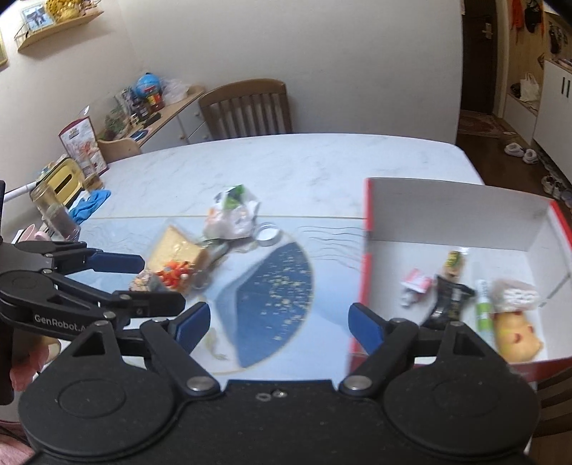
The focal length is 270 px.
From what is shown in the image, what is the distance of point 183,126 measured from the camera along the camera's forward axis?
1.049 meters

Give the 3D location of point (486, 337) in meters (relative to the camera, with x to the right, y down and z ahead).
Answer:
(0.230, 0.103, 0.220)

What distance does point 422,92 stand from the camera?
3.164ft

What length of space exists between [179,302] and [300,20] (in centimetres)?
120.6

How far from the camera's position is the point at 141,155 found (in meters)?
0.787

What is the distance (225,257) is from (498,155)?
7.875 ft

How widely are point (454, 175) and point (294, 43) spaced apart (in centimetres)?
95.0

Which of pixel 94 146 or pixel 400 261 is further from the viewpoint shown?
pixel 94 146

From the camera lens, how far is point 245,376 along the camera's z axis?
0.273 metres

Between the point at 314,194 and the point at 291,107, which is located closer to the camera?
the point at 314,194

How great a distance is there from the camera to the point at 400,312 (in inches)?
11.15

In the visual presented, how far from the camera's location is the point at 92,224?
56.9 cm

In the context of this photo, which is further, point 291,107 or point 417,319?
point 291,107

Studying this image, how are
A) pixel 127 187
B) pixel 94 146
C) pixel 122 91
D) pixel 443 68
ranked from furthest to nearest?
pixel 122 91
pixel 443 68
pixel 94 146
pixel 127 187

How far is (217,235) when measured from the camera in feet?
1.265

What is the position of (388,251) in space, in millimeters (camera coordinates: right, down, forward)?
(146, 8, 342)

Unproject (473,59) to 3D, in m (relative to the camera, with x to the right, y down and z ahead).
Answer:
(1.929, -1.854, 1.632)

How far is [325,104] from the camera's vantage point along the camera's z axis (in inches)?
44.63

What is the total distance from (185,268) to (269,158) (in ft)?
1.105

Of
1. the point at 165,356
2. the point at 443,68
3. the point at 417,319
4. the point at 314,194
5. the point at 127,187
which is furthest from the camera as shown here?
the point at 443,68

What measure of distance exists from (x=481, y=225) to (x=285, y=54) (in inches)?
43.72

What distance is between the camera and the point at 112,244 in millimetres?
490

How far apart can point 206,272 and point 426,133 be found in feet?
4.181
